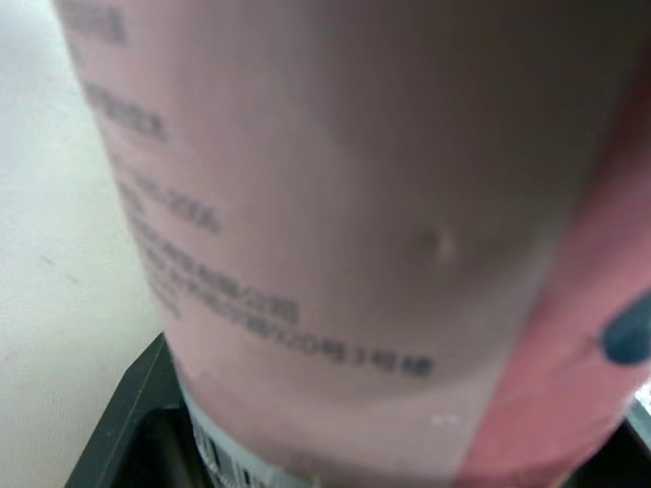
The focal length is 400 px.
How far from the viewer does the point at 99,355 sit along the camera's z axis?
9.5 cm

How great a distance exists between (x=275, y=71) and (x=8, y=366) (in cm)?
9.1

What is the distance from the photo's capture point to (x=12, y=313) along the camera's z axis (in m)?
0.094

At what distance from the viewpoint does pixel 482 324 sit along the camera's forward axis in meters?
0.056

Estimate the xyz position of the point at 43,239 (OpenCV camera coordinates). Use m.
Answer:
(-0.075, -0.001, 0.104)

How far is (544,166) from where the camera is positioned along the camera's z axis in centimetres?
5.2

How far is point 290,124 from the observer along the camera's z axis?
4.9cm

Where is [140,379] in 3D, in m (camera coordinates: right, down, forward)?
(-0.032, 0.024, 0.068)

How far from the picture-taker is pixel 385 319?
54 mm

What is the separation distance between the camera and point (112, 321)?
0.327ft

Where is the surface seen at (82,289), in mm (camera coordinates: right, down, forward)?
(-63, 12, 101)

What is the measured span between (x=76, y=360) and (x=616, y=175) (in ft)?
0.367

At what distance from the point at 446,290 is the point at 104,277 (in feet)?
0.296

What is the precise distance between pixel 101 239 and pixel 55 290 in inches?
0.68

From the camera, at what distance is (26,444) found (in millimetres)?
83

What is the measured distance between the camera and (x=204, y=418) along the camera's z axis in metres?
0.064

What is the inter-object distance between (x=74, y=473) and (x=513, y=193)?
7.1cm

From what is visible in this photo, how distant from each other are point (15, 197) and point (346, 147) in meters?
0.104
